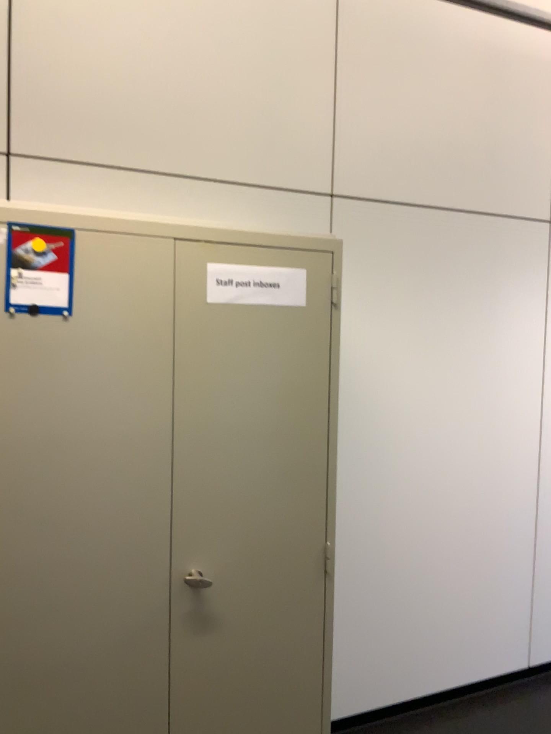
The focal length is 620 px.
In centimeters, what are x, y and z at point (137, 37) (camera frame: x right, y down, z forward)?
(-45, -105, 201)

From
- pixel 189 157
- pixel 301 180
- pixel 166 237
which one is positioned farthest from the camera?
pixel 301 180

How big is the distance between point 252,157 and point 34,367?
1.16 metres

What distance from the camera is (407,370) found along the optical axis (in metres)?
2.54

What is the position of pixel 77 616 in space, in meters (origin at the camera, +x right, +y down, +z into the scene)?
(-0.49, 0.65, 1.54)

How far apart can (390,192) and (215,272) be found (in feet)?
3.63

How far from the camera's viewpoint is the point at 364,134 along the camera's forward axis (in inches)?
93.9

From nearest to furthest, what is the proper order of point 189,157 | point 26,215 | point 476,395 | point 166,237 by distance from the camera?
point 26,215 < point 166,237 < point 189,157 < point 476,395

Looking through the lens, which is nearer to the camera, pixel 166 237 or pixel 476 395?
pixel 166 237

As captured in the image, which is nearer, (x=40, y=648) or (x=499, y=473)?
(x=40, y=648)

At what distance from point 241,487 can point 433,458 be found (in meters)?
1.19

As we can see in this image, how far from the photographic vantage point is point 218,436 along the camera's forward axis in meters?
1.67

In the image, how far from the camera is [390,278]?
247cm

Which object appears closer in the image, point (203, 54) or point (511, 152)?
point (203, 54)

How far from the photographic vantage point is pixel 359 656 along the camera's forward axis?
8.20ft

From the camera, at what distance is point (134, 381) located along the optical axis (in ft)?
5.15

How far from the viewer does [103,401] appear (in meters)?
1.54

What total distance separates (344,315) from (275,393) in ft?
2.50

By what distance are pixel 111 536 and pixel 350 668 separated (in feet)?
4.63

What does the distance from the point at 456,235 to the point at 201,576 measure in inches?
68.6

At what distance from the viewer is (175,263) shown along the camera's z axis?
1.60 metres

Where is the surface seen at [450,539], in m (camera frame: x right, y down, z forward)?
(0.77, 0.78, 2.68)

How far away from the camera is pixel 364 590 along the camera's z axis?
8.20 feet
